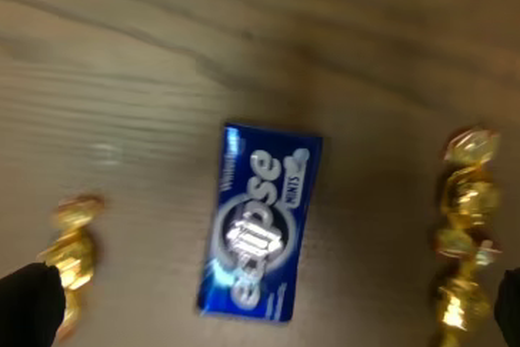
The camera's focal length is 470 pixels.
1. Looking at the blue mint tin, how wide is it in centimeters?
~3.4 cm.
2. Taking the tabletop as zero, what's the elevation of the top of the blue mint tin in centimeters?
~3.1 cm.
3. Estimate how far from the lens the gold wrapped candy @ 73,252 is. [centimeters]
~19.6 cm.
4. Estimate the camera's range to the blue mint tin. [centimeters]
~17.4 cm.
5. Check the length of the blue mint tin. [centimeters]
~7.1 cm.
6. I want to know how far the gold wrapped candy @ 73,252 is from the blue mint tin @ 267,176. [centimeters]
~9.2 cm.
